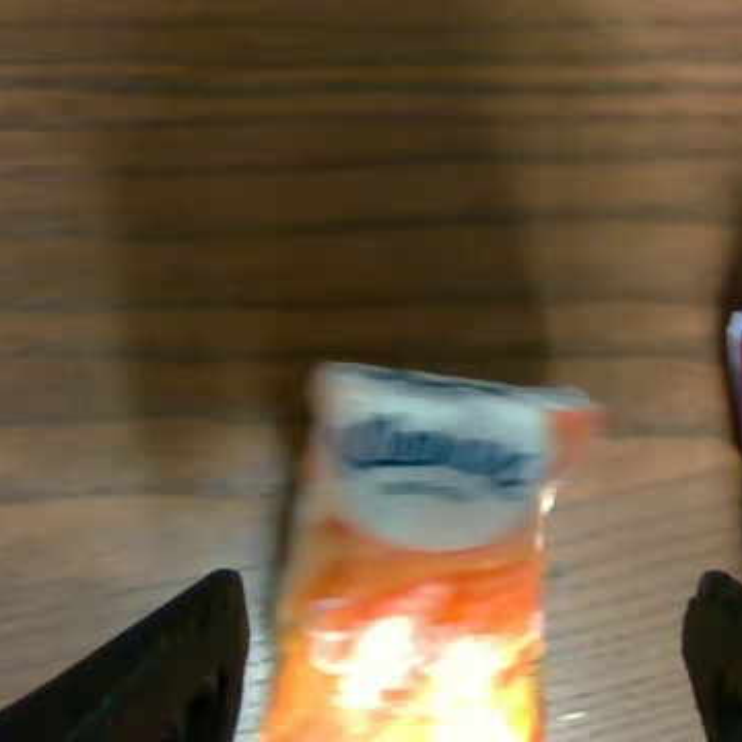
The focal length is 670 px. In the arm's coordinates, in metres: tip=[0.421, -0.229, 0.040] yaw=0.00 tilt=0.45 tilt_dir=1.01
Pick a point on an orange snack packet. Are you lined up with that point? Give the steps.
Orange snack packet: pixel (442, 456)
Going straight down, the gripper lands at: (438, 575)
Gap right in the image ≈ 0.001 m
Gap up in the image ≈ 0.019 m
Image right, in the arm's axes = (cos(yaw), sin(yaw)) = (cos(0.00), sin(0.00)) = (1.000, 0.000)
Image up, in the arm's axes = (-sin(yaw), cos(yaw)) = (0.000, 1.000)
Move = gap right × image right + gap up × image up = 0.001 × (1.000, 0.000) + 0.019 × (0.000, 1.000) = (0.001, 0.019) m
Target = tip + move = (0.421, -0.229) + (0.001, 0.019) = (0.422, -0.210) m
Distance to move = √(0.001² + 0.019²) = 0.019 m
Lined up (within 0.02 m)? 0.019 < 0.02, so yes
